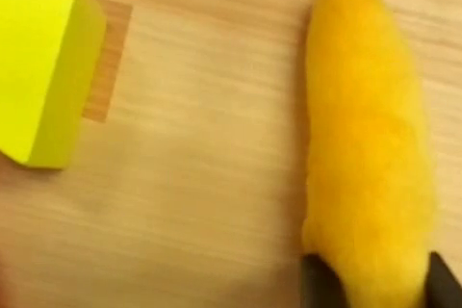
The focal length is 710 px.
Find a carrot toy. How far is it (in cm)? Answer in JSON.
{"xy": [368, 118], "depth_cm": 15.7}
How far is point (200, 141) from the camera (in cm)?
18.2
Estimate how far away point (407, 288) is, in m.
0.15
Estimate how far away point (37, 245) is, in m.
0.18
